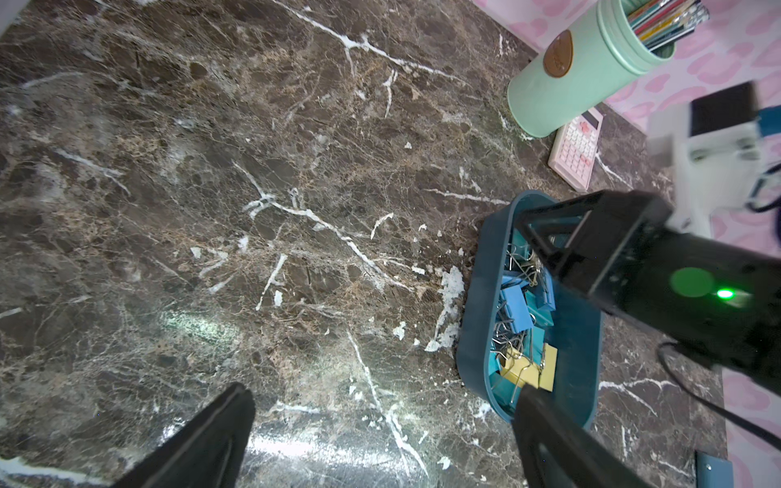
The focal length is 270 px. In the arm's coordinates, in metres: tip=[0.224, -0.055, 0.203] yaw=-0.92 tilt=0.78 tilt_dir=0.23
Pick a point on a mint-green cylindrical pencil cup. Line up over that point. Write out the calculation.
Mint-green cylindrical pencil cup: at (598, 56)
Going straight down, the gripper lands at: (307, 341)
Error right in the image ≈ 0.300 m
Error up in the image ≈ 0.300 m
Image right, in the arm's axes = (cos(yaw), sin(yaw)) = (cos(-0.92), sin(-0.92)) = (0.606, -0.796)
Image up, in the arm's axes = (-sin(yaw), cos(yaw)) = (0.796, 0.606)
Move = error right · image right + error up · image up = 0.300 · (0.606, -0.796) + 0.300 · (0.796, 0.606) = (0.421, -0.057) m
Target = tip + move = (0.224, -0.055) + (0.421, -0.057) = (0.645, -0.112) m
Distance to move = √(0.421² + (-0.057)²) = 0.425 m
Lined up to begin with (within 0.02 m)? 0.425 ≥ 0.02, so no
